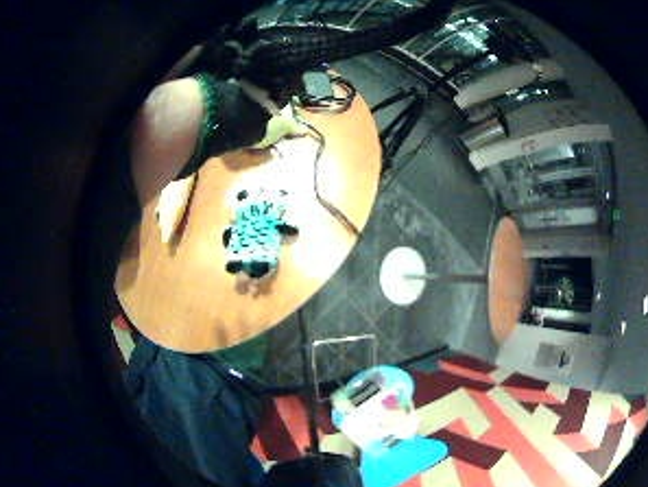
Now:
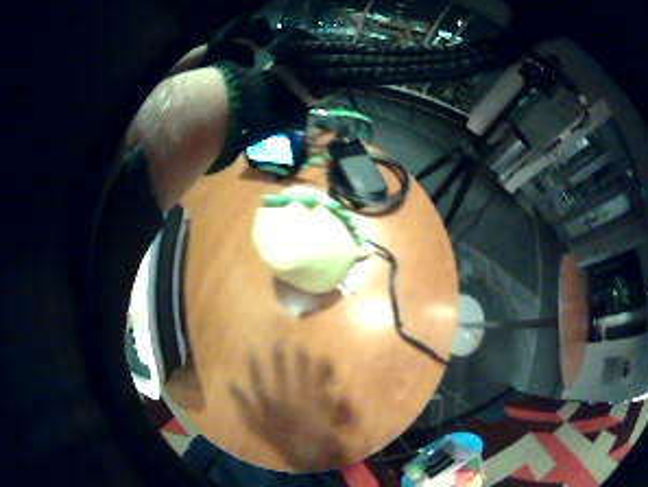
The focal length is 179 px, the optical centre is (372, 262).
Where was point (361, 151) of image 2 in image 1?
[321, 70]
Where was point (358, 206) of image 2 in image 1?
[308, 105]
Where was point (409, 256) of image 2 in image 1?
[339, 146]
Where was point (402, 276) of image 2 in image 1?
[329, 157]
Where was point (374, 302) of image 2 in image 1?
[300, 168]
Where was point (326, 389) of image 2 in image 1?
hidden
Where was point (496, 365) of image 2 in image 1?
[432, 321]
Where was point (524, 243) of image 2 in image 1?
[478, 217]
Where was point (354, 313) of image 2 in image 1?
[282, 173]
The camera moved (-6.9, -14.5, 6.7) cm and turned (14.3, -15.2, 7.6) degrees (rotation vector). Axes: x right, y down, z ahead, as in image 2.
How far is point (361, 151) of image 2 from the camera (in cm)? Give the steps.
In image 1: (321, 70)
Lens distortion: too large to triangulate
Depth by eye ≈ 31.9 cm
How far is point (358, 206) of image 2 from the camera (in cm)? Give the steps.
In image 1: (308, 105)
Lens distortion: too large to triangulate
Depth by eye ≈ 31.6 cm
